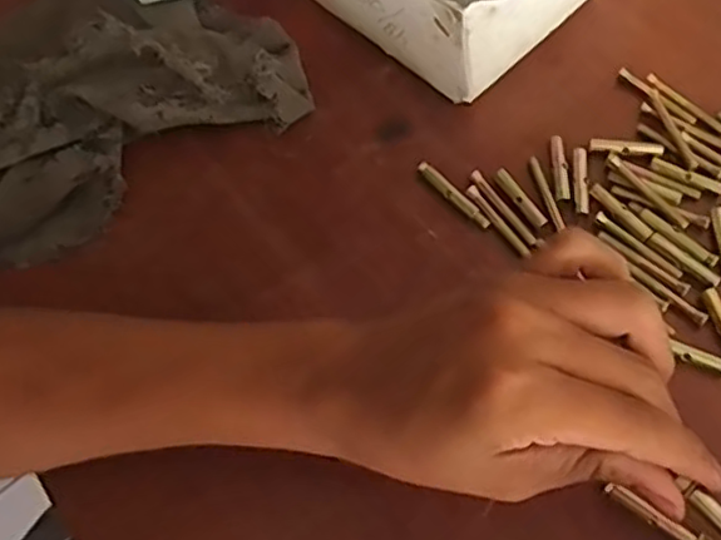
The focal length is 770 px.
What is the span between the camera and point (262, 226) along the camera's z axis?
0.383m

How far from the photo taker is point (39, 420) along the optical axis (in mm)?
319

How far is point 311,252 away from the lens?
377mm

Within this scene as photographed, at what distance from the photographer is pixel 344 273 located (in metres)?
0.371

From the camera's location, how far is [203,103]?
39.7 centimetres

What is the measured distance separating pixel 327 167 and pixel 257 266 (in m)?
0.063

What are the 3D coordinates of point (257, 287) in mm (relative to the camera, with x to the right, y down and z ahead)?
(-47, 7, 372)

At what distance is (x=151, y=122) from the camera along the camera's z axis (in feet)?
1.315

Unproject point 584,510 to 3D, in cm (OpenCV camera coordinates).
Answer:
(9.2, 9.7, 31.4)

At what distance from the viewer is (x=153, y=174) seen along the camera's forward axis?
1.346 ft

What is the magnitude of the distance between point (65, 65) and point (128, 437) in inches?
7.89

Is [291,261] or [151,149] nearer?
[291,261]

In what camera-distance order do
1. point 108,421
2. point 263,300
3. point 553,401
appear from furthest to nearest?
point 263,300, point 108,421, point 553,401

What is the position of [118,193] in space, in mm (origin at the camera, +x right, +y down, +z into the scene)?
(-119, -40, 400)

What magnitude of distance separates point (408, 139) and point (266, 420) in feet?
0.564

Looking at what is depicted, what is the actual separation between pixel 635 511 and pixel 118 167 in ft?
0.946

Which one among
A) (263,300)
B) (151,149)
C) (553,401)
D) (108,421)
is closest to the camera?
(553,401)

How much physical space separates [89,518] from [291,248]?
0.459 feet

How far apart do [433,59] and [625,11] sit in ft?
0.402

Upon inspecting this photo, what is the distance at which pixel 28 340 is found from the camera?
1.064 ft

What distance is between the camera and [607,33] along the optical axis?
40.4cm

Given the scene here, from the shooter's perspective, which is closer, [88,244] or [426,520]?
[426,520]

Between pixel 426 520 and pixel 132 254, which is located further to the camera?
pixel 132 254
